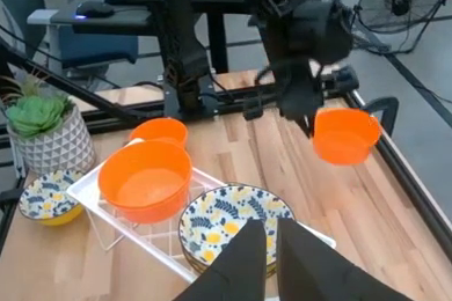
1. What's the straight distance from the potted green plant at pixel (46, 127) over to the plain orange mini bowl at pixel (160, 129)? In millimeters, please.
Looks like 221 millimeters.
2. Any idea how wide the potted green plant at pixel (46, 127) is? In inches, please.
I'd estimate 5.2 inches.
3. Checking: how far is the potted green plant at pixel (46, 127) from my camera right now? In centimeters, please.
67.5 centimeters, roughly.
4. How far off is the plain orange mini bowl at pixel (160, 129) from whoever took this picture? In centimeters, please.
Maybe 80.3 centimeters.
